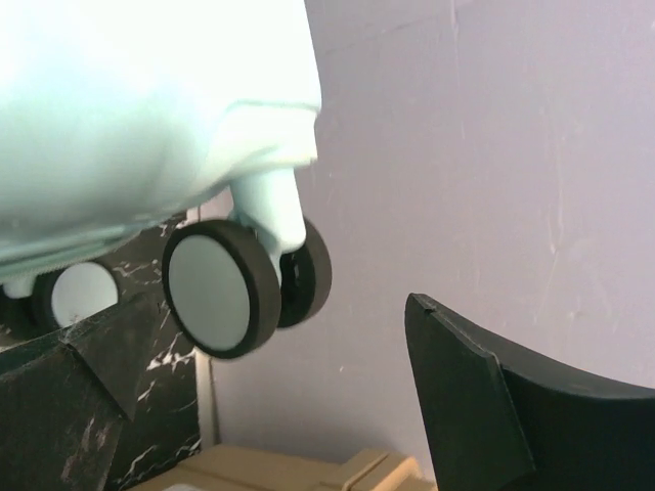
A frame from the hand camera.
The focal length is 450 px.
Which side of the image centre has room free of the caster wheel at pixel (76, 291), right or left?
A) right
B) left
A
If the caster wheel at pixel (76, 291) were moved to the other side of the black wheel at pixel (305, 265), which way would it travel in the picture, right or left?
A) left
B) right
B
